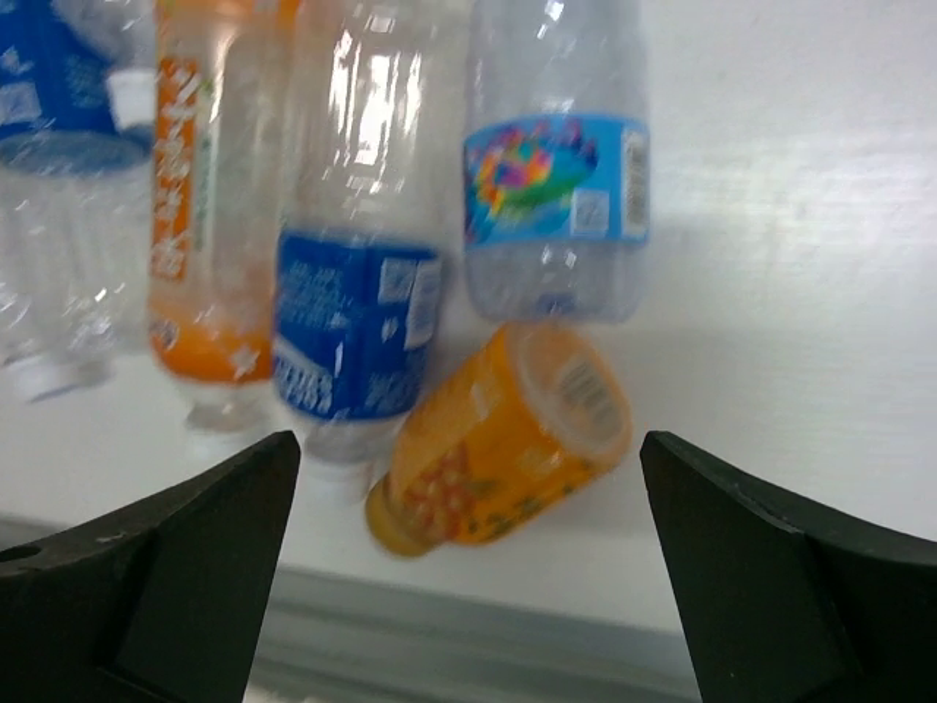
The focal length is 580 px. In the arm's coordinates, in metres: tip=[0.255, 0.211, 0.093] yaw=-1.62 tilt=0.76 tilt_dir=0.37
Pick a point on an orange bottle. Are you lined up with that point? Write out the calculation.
Orange bottle: at (529, 423)
Where the gripper would land if lowered straight down: (509, 413)
Offset right in the image ≈ 0.007 m
Offset up in the image ≈ -0.004 m
Image right, in the arm's axes = (cos(yaw), sin(yaw)) = (cos(-1.62), sin(-1.62)) = (-0.049, -0.999)
Image up, in the arm's axes = (-sin(yaw), cos(yaw)) = (0.999, -0.049)
Move = offset right · image right + offset up · image up = 0.007 · (-0.049, -0.999) + (-0.004) · (0.999, -0.049) = (-0.004, -0.007) m
Target = tip + move = (0.255, 0.211) + (-0.004, -0.007) = (0.251, 0.204) m
Distance to move = √((-0.004)² + (-0.007)²) = 0.008 m
Lined up (within 0.02 m)? 0.008 < 0.02, so yes
